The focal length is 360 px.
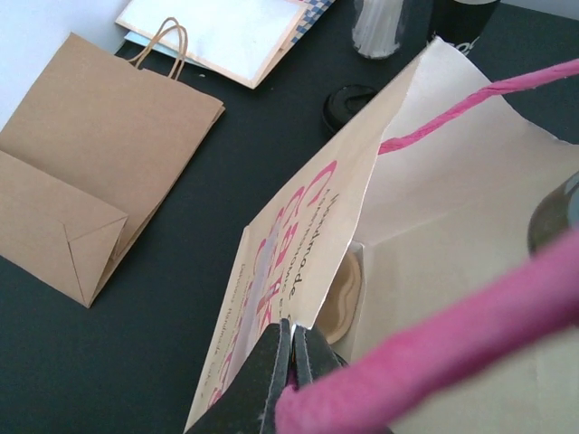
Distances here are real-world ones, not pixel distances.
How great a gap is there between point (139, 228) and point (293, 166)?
0.667 feet

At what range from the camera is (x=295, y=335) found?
0.085m

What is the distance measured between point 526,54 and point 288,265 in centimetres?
55.1

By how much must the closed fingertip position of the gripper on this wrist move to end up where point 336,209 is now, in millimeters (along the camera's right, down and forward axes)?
(14, -36, 18)

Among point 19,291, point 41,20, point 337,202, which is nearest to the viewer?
point 337,202

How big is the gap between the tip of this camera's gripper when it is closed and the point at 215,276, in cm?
32.1

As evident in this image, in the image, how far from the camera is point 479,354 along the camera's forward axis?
5.54 inches

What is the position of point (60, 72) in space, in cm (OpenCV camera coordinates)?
(-32.5, -20.7, 49.5)

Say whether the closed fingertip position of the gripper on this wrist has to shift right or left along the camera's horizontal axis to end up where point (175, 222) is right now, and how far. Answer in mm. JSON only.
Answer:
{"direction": "left", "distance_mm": 141}

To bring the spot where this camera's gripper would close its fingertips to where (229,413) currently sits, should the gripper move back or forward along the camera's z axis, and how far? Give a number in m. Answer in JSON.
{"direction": "back", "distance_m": 0.042}

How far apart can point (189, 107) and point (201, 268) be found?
0.733 feet

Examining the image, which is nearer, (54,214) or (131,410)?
(131,410)

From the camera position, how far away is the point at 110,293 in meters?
0.405

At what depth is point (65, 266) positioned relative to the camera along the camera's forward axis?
16.08 inches

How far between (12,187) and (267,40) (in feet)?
1.260

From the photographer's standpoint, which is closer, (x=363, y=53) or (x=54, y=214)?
(x=54, y=214)

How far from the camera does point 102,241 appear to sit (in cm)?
40.1

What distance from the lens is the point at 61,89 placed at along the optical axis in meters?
0.488

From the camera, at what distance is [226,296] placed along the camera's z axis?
1.198ft

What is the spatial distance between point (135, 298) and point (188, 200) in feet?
0.431

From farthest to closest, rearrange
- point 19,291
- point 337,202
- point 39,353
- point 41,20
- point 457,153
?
point 41,20, point 19,291, point 39,353, point 457,153, point 337,202

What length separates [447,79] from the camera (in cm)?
14.3

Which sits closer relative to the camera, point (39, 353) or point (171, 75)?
point (39, 353)

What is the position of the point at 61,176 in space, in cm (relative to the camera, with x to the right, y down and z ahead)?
(-29.7, -5.5, 45.6)

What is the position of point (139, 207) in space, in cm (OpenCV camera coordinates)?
(-18.6, -1.5, 43.6)

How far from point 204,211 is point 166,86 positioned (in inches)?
7.61

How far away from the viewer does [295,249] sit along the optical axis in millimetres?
127
